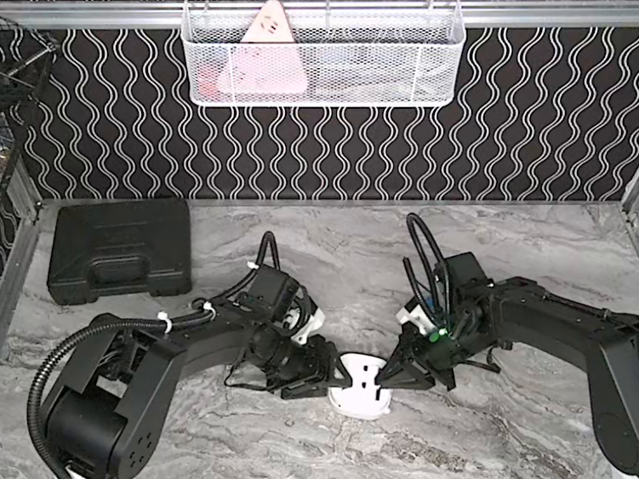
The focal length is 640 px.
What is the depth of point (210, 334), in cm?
66.4
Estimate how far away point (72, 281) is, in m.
1.041
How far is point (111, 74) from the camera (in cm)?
106.8
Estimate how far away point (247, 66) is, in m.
0.890
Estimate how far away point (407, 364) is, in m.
0.862
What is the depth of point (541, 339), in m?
0.670
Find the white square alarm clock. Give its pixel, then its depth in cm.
(364, 397), 93.9 cm
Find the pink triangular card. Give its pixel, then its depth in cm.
(267, 59), 88.1 cm
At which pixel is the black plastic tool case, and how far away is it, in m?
(116, 246), 1.094 m
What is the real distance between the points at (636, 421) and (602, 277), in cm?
65.4
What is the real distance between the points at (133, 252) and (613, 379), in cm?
77.8
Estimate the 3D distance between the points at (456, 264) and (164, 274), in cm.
48.3
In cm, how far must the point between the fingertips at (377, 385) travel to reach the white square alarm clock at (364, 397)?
2.8
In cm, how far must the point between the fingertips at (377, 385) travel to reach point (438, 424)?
10.7
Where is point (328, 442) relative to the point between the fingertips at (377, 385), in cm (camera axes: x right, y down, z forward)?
-7.3, 7.9, -2.2
